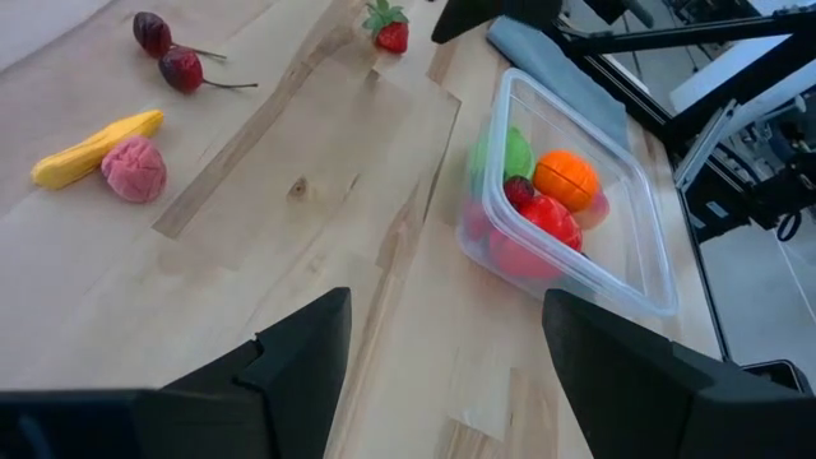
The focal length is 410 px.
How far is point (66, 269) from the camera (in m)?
0.17
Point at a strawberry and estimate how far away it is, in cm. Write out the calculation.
Position in the image: (386, 23)
Edge pixels: (365, 20), (408, 31)
Size in the image = sqrt((408 - 365)^2 + (31 - 20)^2) = 44 px
Physical size ≈ 3.8 cm
Distance from the camera = focal length * physical size / size in the image = 410 * 3.8 / 44 = 35.4 cm
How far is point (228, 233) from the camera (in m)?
0.21
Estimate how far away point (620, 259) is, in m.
0.40
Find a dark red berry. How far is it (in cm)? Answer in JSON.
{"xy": [180, 64], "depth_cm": 22.8}
